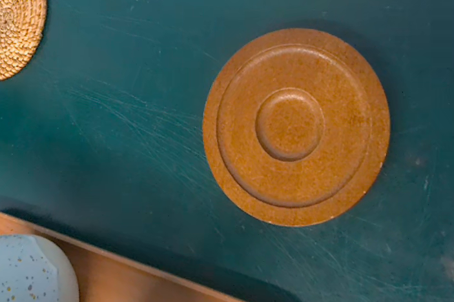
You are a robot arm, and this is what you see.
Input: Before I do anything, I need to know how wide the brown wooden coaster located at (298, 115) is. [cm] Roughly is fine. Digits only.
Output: 11
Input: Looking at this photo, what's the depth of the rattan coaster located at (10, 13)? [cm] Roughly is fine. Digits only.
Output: 42
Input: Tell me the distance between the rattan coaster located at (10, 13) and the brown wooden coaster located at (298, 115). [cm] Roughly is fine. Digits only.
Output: 29
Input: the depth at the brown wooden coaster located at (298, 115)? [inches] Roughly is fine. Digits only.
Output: 10
